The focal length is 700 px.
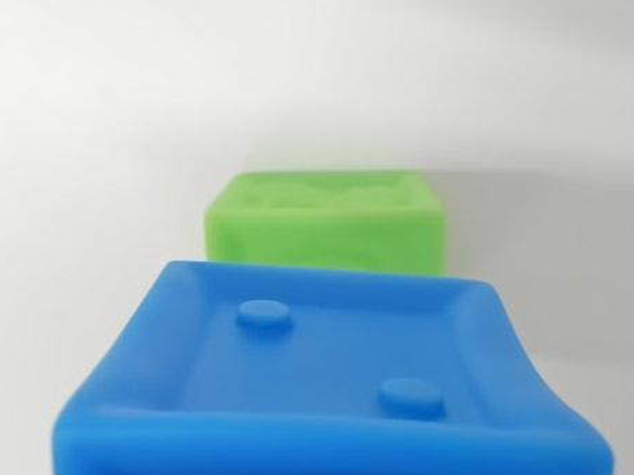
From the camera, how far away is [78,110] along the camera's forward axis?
0.661ft

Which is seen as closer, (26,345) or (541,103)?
(541,103)

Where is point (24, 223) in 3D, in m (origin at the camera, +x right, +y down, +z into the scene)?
(-0.086, -0.004, 0.210)

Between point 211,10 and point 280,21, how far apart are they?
0.062 ft

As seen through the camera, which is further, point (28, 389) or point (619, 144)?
point (28, 389)

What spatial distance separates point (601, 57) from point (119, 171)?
0.452 feet

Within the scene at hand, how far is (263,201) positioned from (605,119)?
0.331 ft

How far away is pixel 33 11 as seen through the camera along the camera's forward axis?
196mm

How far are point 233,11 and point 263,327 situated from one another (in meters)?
0.123

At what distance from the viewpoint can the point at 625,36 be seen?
19.1cm

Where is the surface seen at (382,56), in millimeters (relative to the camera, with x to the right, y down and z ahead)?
(18, -50, 195)

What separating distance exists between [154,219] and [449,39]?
98mm

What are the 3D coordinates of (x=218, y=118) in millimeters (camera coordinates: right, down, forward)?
(-28, -33, 200)

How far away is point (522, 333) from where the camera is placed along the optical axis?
21.2 cm

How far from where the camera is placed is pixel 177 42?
196 millimetres

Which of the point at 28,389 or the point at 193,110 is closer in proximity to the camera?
the point at 193,110

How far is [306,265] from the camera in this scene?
160 mm

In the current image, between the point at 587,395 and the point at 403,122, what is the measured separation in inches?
4.05

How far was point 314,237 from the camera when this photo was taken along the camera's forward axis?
0.158 metres

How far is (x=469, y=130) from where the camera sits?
0.198 metres

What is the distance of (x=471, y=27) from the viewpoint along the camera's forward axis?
0.629 feet
